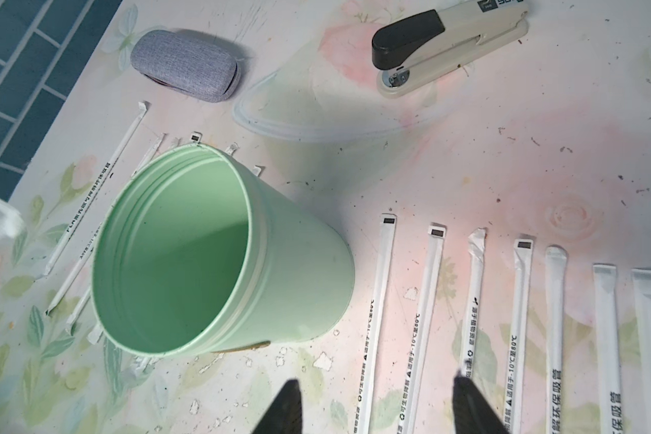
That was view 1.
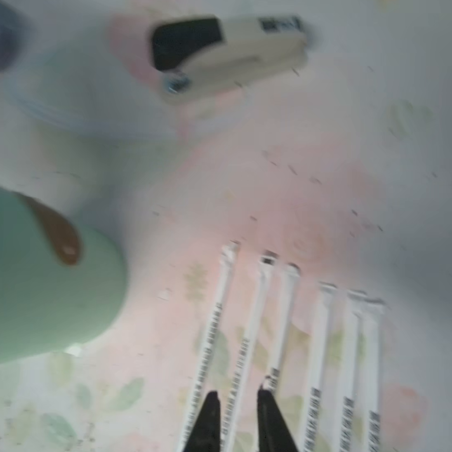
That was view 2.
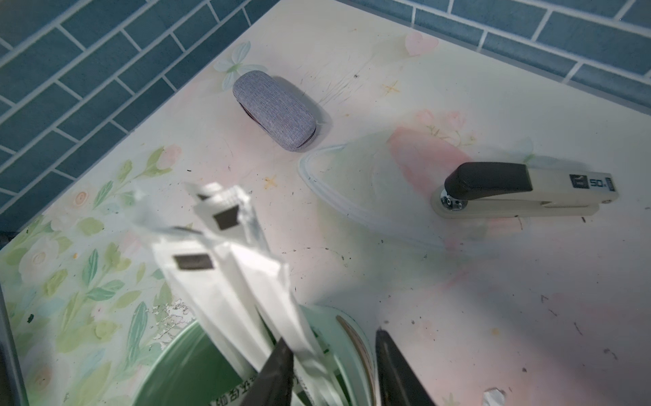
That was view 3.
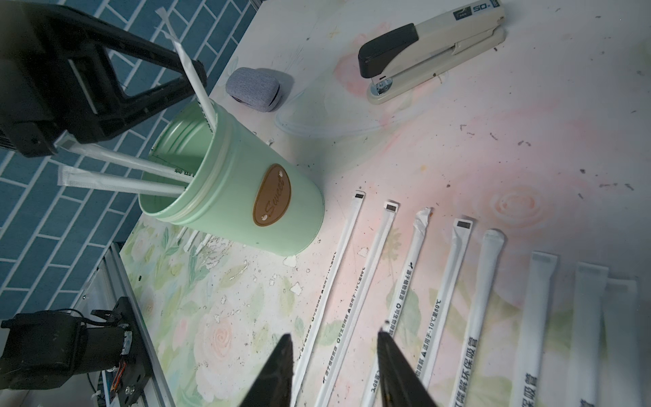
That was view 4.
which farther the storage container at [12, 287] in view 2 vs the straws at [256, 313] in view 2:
straws
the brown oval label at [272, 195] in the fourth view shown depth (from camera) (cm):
21.7
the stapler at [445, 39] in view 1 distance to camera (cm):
31.5
